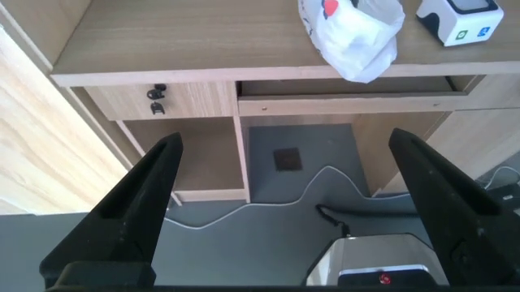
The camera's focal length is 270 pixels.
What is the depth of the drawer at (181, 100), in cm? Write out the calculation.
Actual span ≈ 28.9 cm
Endpoints: (95, 103), (236, 99)
Span in pixels = √((236 − 95)² + (103 − 99)²) = 141 px
Distance = focal length × actual span ÷ span in pixels = 270 × 28.9 ÷ 141 = 55.3 cm
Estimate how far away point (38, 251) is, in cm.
99.6
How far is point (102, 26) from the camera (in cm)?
54.2
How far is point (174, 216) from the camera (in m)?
1.057
